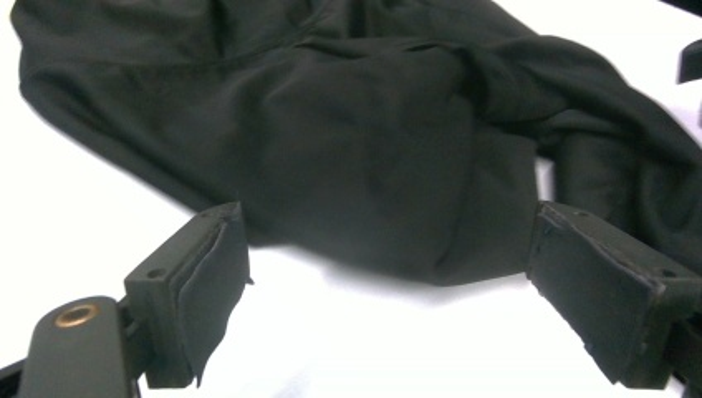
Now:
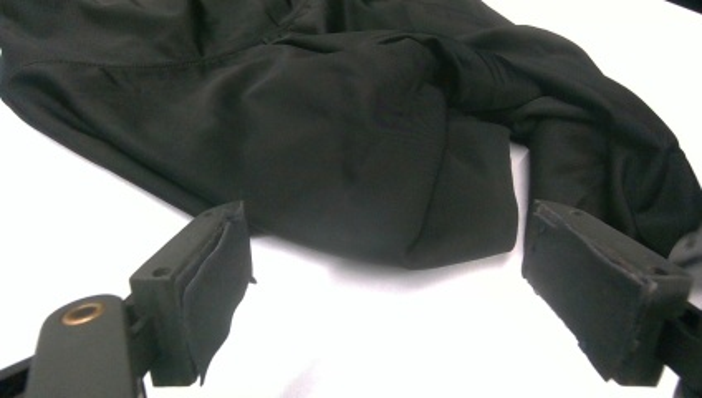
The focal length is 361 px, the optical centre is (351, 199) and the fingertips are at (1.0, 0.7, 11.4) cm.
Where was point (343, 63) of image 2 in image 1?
[369, 70]
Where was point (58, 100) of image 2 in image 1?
[79, 99]
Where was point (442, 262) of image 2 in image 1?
[470, 279]
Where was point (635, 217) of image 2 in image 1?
[664, 236]
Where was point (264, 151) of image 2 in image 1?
[286, 158]
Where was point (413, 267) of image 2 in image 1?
[440, 284]
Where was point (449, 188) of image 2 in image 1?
[477, 202]
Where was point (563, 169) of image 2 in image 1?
[590, 185]
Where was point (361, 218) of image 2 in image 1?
[387, 229]
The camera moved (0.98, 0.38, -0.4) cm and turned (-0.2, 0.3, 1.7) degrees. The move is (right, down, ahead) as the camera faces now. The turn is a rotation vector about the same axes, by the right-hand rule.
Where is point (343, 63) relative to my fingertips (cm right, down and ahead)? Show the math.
Same point in image 1: (369, 70)
Lens distortion: small
Corrected for the turn = (369, 70) rotated by (0.2, -0.3, -1.7) degrees = (363, 68)
Parallax in x = 363 - 343 = 20 px
Pixels from centre = 363 - 351 = 12 px
Depth = (focal length · move right - pixels from centre · move ahead) / parallax = (361 · 0.98 - 12 · (-0.4)) / 20 = (353.78 - (-4.8)) / 20 = 358.58 / 20 = 17.9 cm
Right of the camera = (x - centre x) · depth / focal length = (343 - 351) · 17.9 / 361 = -0.4 cm
Down from the camera = (y - centre y) · depth / focal length = (63 - 199) · 17.9 / 361 = -6.7 cm
From the fingertips = (right, down, depth) - fingertips = (-0.4, -6.7, 17.9) - (1.0, 0.7, 11.4) = (-1.4, -7.4, 6.5) cm
Would closing now pinch that exact spot? no
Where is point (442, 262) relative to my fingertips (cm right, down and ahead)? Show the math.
Same point in image 1: (470, 279)
Lens distortion: small
Corrected for the turn = (470, 279) rotated by (0.2, -0.3, -1.7) degrees = (470, 274)
Parallax in x = 470 - 442 = 28 px
Pixels from centre = 470 - 351 = 119 px
Depth = (focal length · move right - pixels from centre · move ahead) / parallax = (361 · 0.98 - 119 · (-0.4)) / 28 = (353.78 - (-47.6)) / 28 = 401.38 / 28 = 14.3 cm
Right of the camera = (x - centre x) · depth / focal length = (442 - 351) · 14.3 / 361 = 3.6 cm
Down from the camera = (y - centre y) · depth / focal length = (262 - 199) · 14.3 / 361 = 2.5 cm
From the fingertips = (right, down, depth) - fingertips = (3.6, 2.5, 14.3) - (1.0, 0.7, 11.4) = (2.6, 1.8, 2.9) cm
Would closing now pinch that exact spot? no
